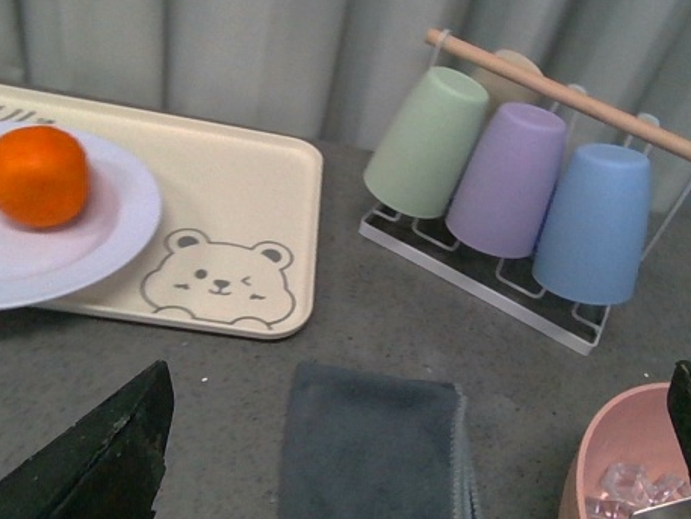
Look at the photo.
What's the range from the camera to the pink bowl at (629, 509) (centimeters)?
~34.5 centimeters

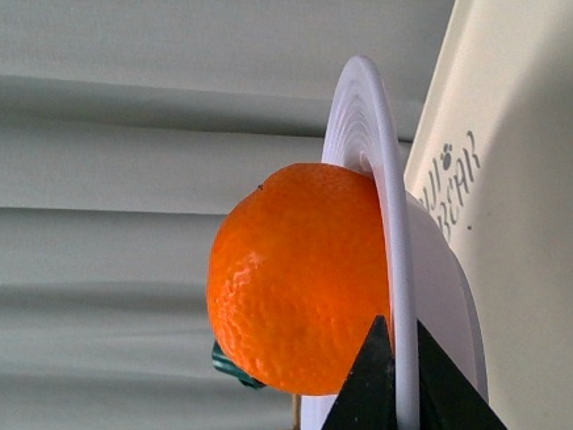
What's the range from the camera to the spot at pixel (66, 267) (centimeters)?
~51.6 centimeters

